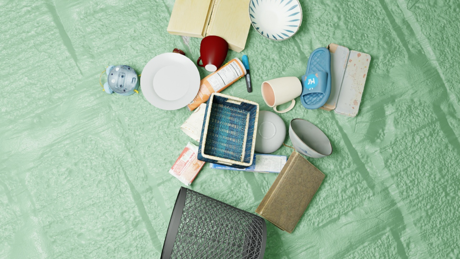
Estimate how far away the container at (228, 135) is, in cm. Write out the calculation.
Edge pixels: (235, 96), (223, 165)
True size ≈ 19.4 cm
Size in the image = √((235 − 223)² + (165 − 96)²) = 70 px
Focal length ≈ 330 px
Depth = focal length × true size / size in the image = 330 × 19.4 / 70 = 91.5 cm
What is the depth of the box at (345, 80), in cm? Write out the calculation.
Edge pixels: (352, 50), (337, 113)
True size ≈ 20.9 cm
Size in the image = √((352 − 337)² + (113 − 50)²) = 65 px
Depth = focal length × true size / size in the image = 330 × 20.9 / 65 = 106.1 cm
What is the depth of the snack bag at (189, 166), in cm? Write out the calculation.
Edge pixels: (197, 146), (176, 178)
True size ≈ 11.5 cm
Size in the image = √((197 − 176)² + (178 − 146)²) = 38 px
Depth = focal length × true size / size in the image = 330 × 11.5 / 38 = 99.9 cm
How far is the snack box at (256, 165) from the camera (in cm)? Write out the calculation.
Edge pixels: (210, 163), (282, 167)
True size ≈ 21.6 cm
Size in the image = √((282 − 210)² + (167 − 163)²) = 72 px
Depth = focal length × true size / size in the image = 330 × 21.6 / 72 = 99.0 cm
